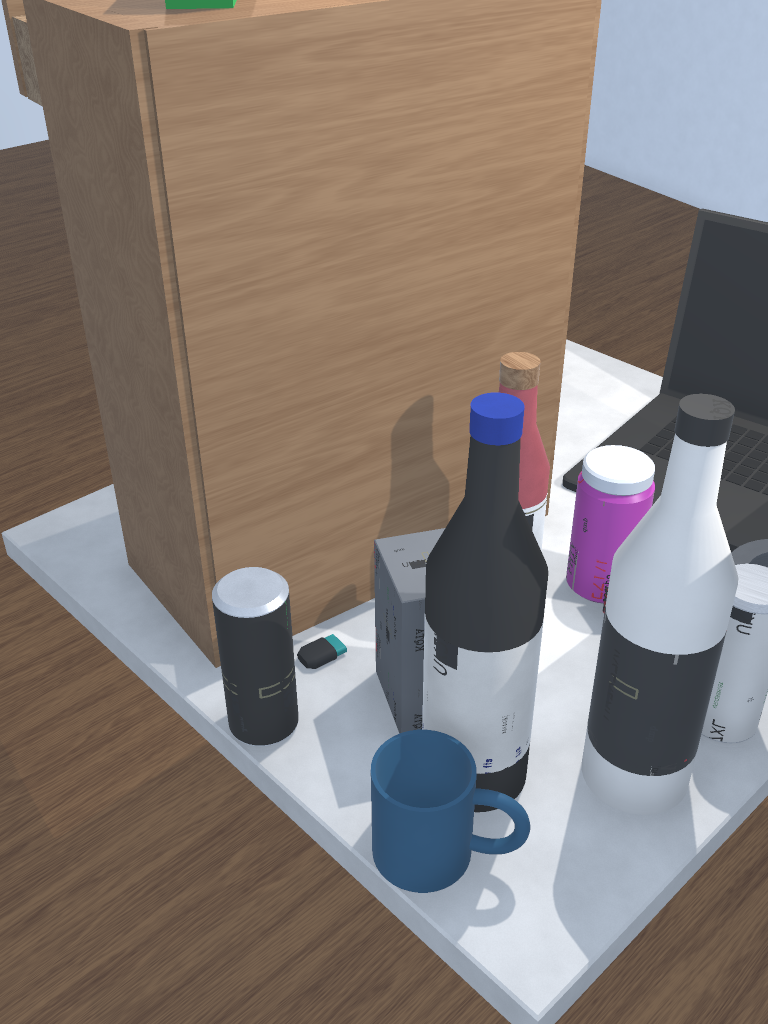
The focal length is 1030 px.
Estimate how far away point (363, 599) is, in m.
0.90
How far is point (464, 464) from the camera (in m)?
0.89
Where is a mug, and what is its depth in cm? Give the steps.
Pixel: (434, 833)
Opposite edges: (395, 736), (466, 867)
Apparent size = √((466 - 395)² + (867 - 736)²) = 149 px
Physical size ≈ 9.7 cm
Depth = focal length · physical size / apparent size = 1030 · 9.7 / 149 = 67.1 cm
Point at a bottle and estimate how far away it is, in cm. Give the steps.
Pixel: (486, 608)
Opposite edges: (425, 587), (545, 599)
Apparent size = √((545 - 425)² + (599 - 587)²) = 121 px
Physical size ≈ 7.3 cm
Depth = focal length · physical size / apparent size = 1030 · 7.3 / 121 = 62.1 cm
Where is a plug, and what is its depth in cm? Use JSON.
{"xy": [321, 651], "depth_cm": 83.3}
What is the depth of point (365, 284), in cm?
73.7
